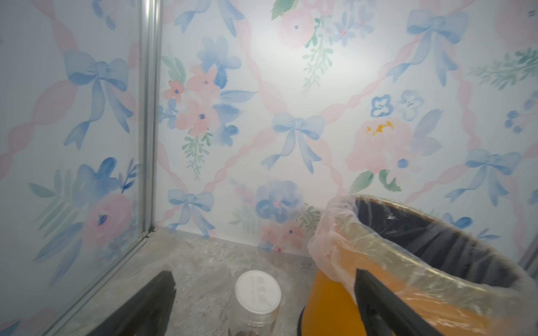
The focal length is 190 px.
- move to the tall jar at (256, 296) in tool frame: left: 0 inches, down: 6 inches, forward: 3 inches
